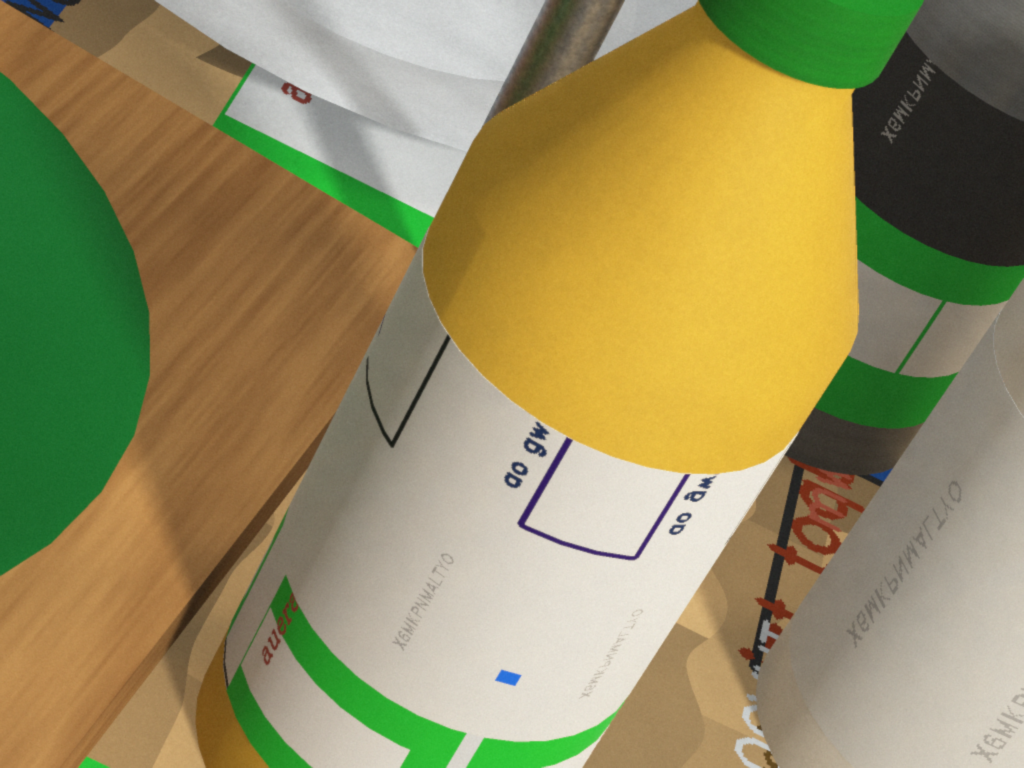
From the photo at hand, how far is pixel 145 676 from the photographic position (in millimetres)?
482

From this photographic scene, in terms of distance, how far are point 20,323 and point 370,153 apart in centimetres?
15.1

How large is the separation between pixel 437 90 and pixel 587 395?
256 mm

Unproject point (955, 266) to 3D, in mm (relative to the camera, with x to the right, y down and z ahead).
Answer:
(93, -25, 576)

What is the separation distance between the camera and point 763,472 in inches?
16.63

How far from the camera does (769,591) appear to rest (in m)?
0.574

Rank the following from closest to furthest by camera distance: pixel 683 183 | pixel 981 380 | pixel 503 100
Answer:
1. pixel 683 183
2. pixel 981 380
3. pixel 503 100

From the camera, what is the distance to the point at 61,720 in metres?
0.448

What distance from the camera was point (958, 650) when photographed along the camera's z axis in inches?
19.61

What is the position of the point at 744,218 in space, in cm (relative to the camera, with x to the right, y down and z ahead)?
(3.3, -2.3, 39.1)

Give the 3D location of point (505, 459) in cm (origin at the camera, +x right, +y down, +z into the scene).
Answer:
(-0.1, 1.1, 41.0)

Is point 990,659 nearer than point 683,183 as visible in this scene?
No

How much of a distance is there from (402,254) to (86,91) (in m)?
0.074

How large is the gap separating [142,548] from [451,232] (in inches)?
4.17

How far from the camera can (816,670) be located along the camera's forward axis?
0.526 meters

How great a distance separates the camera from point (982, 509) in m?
0.488

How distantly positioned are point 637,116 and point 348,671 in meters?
0.107

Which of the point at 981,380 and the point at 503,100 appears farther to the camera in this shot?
the point at 503,100

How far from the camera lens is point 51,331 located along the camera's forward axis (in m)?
0.498

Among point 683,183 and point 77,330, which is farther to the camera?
point 77,330

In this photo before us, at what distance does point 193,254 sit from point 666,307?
181mm

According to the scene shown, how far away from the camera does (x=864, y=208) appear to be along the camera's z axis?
1.889 feet

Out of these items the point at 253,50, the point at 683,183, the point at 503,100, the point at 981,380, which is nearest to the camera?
the point at 683,183
